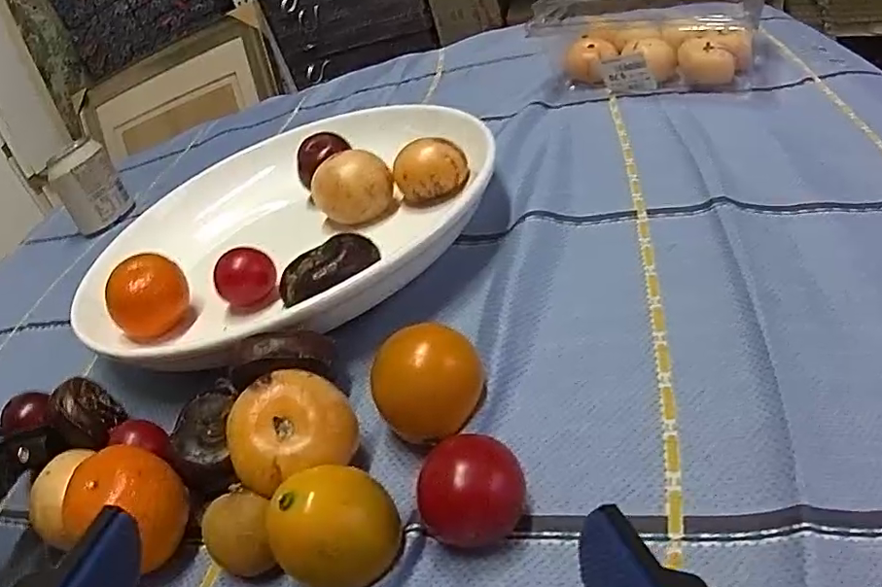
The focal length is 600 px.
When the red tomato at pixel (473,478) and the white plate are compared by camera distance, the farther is the white plate.
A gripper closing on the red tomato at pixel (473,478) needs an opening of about one inch.
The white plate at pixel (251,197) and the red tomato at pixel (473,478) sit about thirteen inches from each other.
